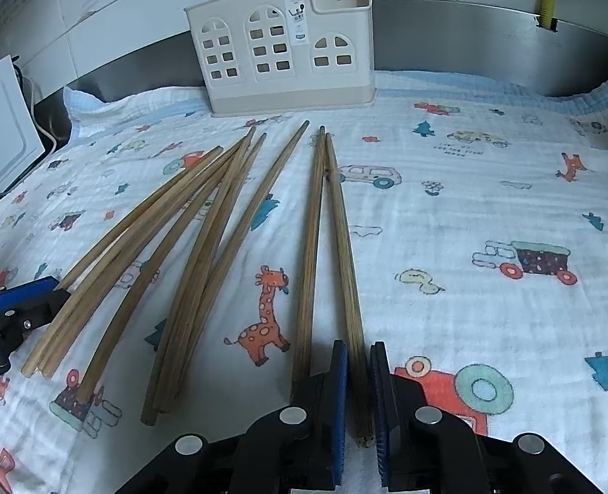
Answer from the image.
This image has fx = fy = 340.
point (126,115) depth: 18.4 in.
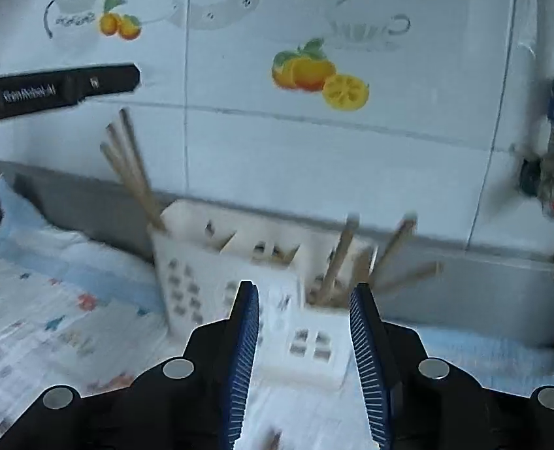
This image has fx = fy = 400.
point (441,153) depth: 14.8 in.
